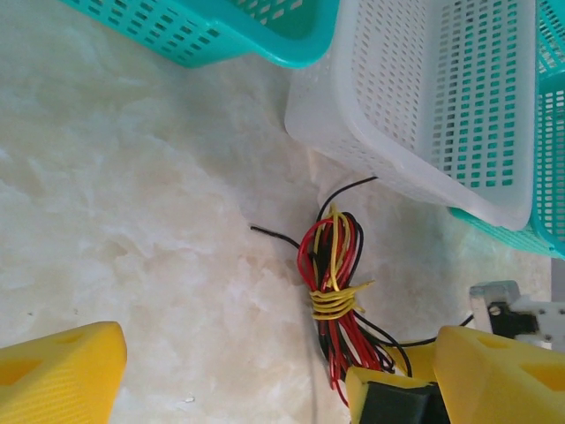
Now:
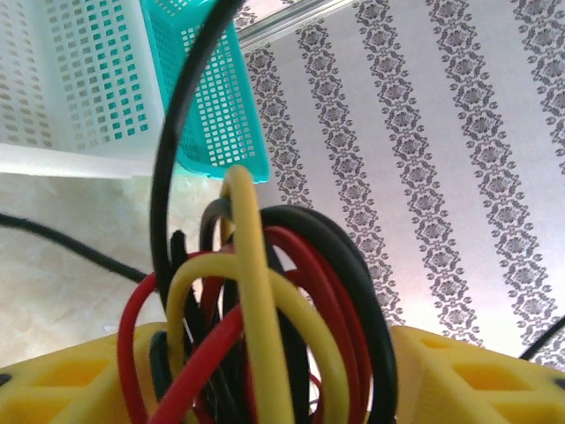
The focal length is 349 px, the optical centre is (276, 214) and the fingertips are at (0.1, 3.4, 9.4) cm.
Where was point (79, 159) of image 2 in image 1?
[467, 192]
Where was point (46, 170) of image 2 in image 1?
[442, 192]
